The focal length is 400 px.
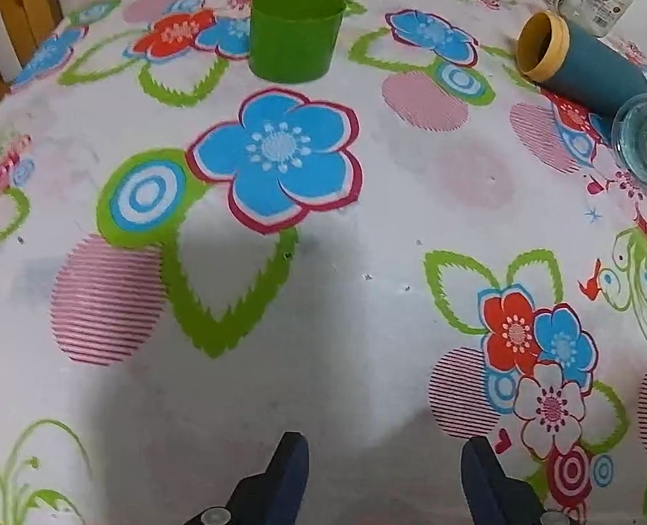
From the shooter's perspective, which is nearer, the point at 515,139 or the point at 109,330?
the point at 109,330

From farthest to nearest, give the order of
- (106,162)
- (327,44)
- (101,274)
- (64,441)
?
(327,44) > (106,162) > (101,274) > (64,441)

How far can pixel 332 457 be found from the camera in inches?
5.15

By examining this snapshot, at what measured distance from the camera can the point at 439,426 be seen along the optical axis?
139 millimetres

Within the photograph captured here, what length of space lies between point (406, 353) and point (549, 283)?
8.7cm

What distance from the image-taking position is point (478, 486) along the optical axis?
8.5cm

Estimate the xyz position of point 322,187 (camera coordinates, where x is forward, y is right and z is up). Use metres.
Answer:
(0.184, -0.001, 0.035)

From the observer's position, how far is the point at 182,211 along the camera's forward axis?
0.17 meters

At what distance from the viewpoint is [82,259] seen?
0.16 meters

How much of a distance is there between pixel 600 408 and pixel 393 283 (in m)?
0.12

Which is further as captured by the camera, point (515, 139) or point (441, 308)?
point (515, 139)

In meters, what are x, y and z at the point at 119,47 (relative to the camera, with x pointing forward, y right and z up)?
(0.230, -0.151, 0.162)

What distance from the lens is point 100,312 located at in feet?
0.48

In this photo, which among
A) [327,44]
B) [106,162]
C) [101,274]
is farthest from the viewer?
[327,44]

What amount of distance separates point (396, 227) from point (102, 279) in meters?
0.13

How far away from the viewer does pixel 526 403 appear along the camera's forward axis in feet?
0.48

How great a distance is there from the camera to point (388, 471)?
0.13m

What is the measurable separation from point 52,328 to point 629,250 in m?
0.32

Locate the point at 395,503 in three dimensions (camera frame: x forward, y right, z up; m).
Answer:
(0.124, 0.025, -0.088)

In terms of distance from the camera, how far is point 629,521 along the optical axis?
120 mm

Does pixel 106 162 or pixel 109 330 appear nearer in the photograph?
pixel 109 330

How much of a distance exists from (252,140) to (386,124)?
2.83 inches

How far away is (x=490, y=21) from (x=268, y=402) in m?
0.37
